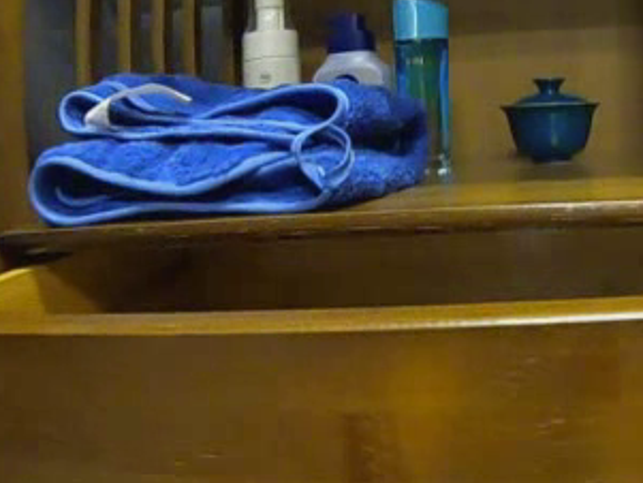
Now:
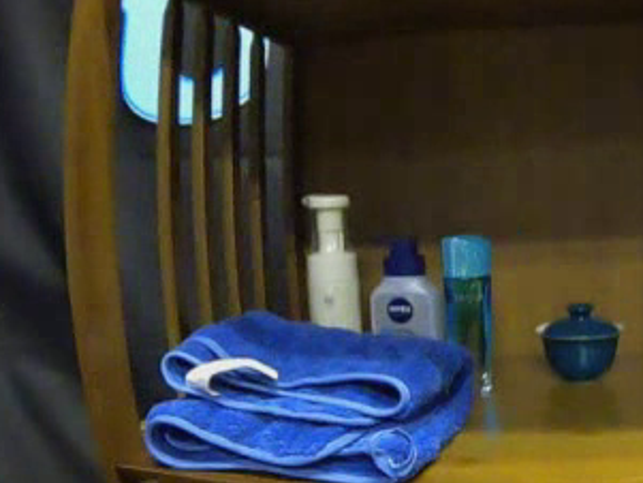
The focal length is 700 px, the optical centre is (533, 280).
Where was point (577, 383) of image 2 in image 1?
[548, 163]
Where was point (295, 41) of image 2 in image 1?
out of view
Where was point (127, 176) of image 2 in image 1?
[64, 41]
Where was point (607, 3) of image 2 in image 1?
out of view
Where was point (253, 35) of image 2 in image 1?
out of view
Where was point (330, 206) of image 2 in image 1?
out of view
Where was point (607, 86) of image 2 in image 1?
out of view
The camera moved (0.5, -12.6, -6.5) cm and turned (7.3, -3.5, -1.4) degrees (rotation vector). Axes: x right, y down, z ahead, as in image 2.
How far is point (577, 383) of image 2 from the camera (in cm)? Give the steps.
In image 1: (548, 163)
Lens distortion: too large to triangulate
Depth ≈ 56.3 cm
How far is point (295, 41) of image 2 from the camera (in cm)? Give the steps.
In image 1: out of view, so can't triangulate
Depth ≈ 62.6 cm
